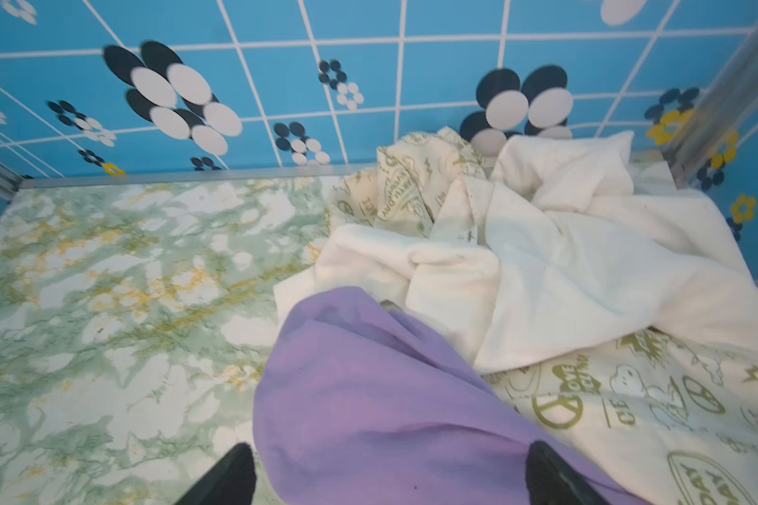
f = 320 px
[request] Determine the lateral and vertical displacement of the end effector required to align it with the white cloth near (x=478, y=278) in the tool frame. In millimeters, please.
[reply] Right 81 millimeters, then down 33 millimeters
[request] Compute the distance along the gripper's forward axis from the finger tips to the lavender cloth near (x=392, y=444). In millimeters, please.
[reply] Roughly 83 millimeters
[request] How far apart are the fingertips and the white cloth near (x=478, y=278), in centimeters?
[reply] Roughly 19.5 centimeters
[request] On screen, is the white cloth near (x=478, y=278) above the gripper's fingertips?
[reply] Yes
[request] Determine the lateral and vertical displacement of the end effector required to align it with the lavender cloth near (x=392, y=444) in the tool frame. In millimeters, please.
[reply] Right 7 millimeters, then down 106 millimeters
